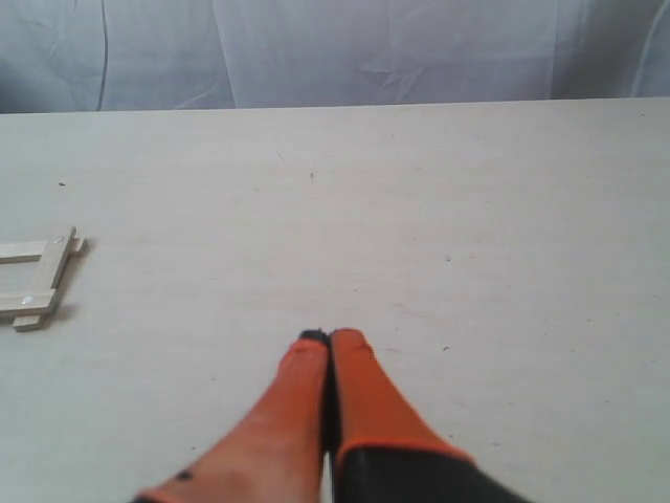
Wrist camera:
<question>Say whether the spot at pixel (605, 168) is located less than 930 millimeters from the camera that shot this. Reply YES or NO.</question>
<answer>YES</answer>
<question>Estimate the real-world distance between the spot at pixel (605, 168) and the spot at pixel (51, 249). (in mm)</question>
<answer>508 millimeters</answer>
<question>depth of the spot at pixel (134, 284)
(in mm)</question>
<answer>410 millimeters</answer>
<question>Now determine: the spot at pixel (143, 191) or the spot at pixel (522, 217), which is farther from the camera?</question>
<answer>the spot at pixel (143, 191)</answer>
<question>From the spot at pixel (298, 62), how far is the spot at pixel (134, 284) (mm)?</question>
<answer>474 millimeters</answer>
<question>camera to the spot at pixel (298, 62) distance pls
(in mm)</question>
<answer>768 millimeters</answer>
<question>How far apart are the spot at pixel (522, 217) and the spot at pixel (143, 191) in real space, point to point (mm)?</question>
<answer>366 millimeters</answer>
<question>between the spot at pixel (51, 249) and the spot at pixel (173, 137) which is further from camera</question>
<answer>the spot at pixel (173, 137)</answer>
